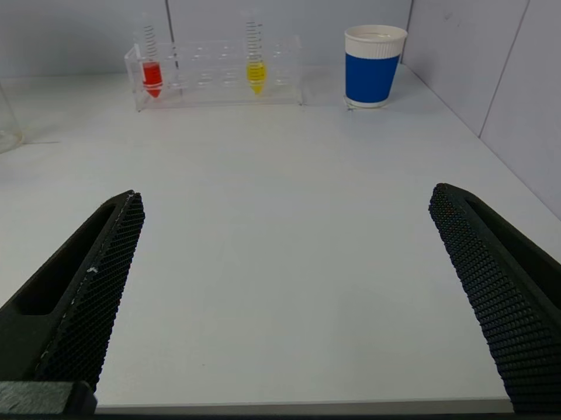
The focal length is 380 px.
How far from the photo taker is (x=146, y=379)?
0.721 feet

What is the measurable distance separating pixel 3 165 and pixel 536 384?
0.508 metres

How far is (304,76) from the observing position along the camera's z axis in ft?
2.076

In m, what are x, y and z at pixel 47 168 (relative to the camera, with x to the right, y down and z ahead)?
(-0.262, -0.046, 0.411)

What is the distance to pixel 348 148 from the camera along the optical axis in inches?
17.39

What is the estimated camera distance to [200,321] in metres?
0.253

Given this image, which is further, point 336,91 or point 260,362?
point 336,91

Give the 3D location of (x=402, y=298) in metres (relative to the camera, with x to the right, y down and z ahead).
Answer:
(0.085, 0.062, 0.270)

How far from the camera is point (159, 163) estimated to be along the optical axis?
0.418 metres

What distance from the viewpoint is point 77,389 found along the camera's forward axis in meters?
0.060

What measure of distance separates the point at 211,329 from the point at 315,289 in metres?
0.079

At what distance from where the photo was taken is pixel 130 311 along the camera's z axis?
0.259m

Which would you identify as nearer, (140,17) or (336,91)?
(336,91)

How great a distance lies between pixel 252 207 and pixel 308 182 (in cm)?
6.9

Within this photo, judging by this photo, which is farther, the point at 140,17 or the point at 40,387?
the point at 140,17

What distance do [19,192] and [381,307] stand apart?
0.365 meters

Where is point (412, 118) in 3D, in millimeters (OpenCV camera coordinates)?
(169, -119, 503)

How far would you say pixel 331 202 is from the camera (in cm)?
36.0

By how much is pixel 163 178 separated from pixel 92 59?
41.0cm

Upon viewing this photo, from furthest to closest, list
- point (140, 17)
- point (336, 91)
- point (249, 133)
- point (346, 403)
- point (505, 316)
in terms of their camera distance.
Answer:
point (140, 17) > point (336, 91) > point (249, 133) > point (346, 403) > point (505, 316)

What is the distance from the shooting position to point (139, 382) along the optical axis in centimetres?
21.8

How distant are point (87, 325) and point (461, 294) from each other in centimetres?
25.8

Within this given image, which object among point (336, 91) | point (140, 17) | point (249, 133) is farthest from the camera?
point (140, 17)
